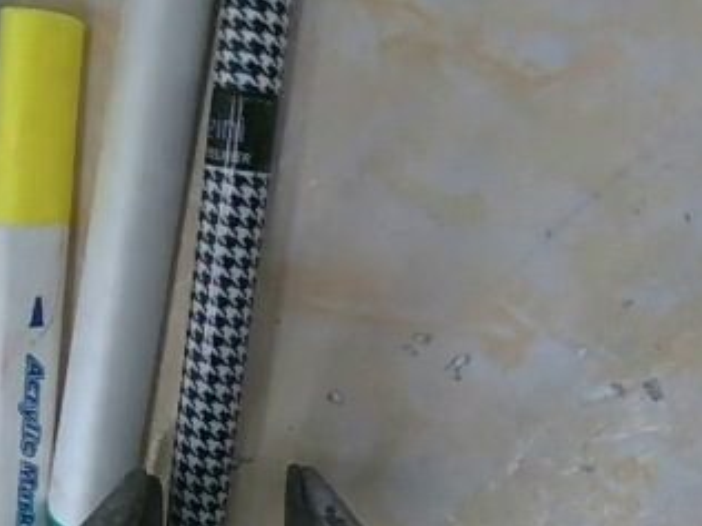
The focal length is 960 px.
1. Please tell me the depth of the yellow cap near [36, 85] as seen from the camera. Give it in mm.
136mm.
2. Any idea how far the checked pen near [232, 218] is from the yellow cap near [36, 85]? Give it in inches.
1.3in.
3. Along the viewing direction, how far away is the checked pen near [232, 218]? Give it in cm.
13.7cm.
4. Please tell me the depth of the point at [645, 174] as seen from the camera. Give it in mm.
141mm.
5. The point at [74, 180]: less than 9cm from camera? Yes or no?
No.
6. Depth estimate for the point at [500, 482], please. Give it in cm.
14.7cm.
